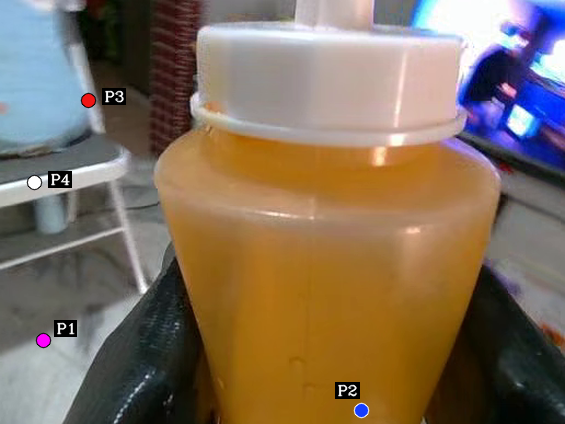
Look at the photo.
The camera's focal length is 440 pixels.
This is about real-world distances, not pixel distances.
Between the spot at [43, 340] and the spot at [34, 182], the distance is 39.7 centimetres.
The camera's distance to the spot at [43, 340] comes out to 100.6 centimetres.
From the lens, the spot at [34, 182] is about 83.8 centimetres away.
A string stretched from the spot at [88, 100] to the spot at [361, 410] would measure 108.6 centimetres.
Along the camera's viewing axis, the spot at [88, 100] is 100.8 centimetres out.
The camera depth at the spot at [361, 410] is 6.4 centimetres.
